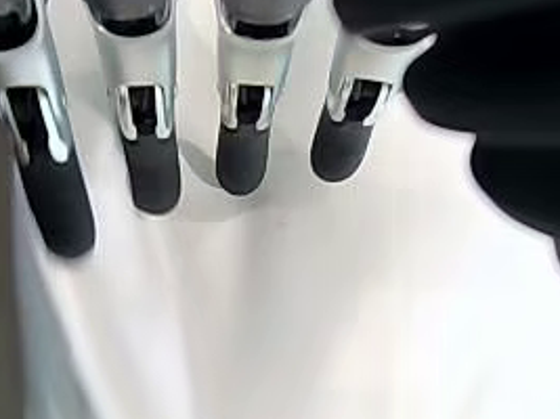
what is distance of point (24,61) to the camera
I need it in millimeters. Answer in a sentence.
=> In this image, the depth of point (24,61) is roughly 105 mm.
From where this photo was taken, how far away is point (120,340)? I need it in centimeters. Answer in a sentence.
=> In this image, the depth of point (120,340) is roughly 17.8 cm.
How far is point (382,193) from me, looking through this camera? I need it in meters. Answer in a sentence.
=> Measured from the camera, point (382,193) is 0.234 m away.
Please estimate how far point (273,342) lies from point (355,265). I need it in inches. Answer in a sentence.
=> The estimated distance from point (355,265) to point (273,342) is 1.6 in.
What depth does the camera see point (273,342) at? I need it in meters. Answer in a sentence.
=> Along the camera's viewing axis, point (273,342) is 0.207 m out.
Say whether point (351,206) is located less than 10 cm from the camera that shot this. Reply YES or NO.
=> NO
